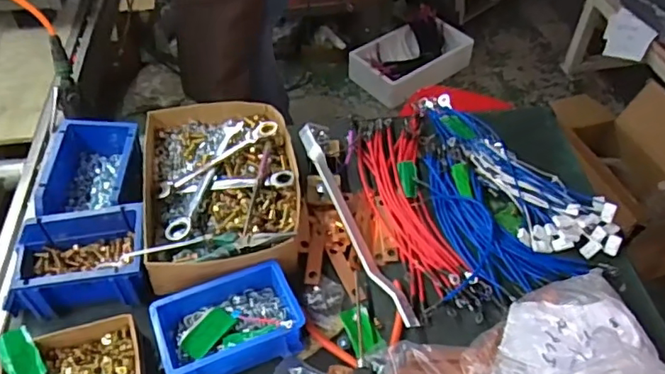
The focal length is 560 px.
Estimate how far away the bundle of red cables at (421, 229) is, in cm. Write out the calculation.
Edge pixels: (378, 119), (447, 301)
Physical size ≈ 26.4 cm
Size in pixels = sqrt((447 - 378)^2 + (301 - 119)^2) = 195 px
Depth = focal length * physical size / size in pixels = 560 * 26.4 / 195 = 75.8 cm
